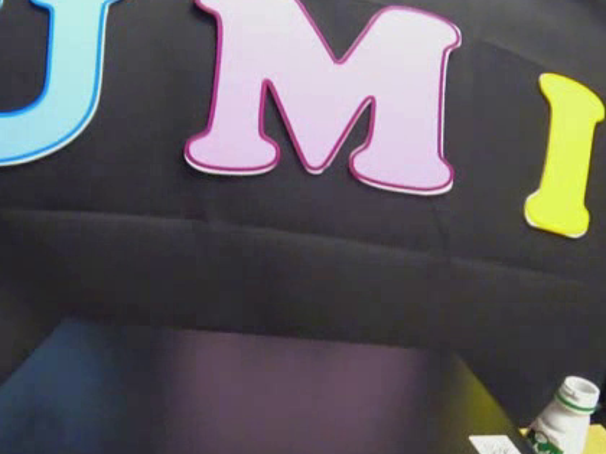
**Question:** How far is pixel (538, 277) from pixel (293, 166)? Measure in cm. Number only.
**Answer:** 46

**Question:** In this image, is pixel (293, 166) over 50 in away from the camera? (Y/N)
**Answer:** N

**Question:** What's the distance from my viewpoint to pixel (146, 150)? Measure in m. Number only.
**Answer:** 0.58

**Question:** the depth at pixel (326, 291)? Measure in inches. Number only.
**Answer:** 26

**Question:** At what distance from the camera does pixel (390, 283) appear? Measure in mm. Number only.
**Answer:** 680

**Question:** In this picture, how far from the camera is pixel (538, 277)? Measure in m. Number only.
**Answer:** 0.74

